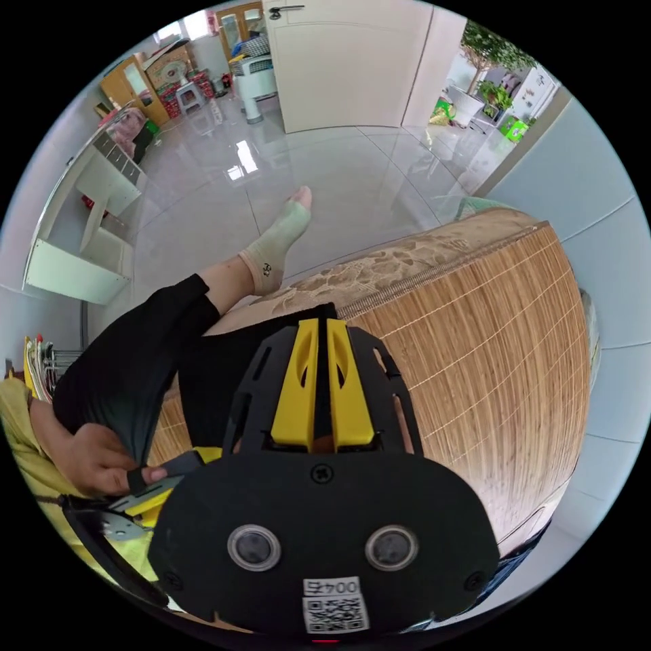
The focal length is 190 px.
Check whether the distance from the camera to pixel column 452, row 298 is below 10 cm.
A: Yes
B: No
B: No
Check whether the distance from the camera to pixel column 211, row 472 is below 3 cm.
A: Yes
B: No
B: No
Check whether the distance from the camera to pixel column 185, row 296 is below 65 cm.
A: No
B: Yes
B: Yes
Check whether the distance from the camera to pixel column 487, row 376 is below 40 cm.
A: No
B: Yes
B: Yes
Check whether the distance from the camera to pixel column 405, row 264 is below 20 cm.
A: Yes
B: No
B: No
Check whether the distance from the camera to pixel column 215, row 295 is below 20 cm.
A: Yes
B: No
B: No
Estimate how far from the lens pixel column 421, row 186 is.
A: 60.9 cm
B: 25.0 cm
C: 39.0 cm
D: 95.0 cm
D: 95.0 cm
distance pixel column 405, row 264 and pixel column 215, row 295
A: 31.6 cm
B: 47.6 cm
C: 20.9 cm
A: 31.6 cm
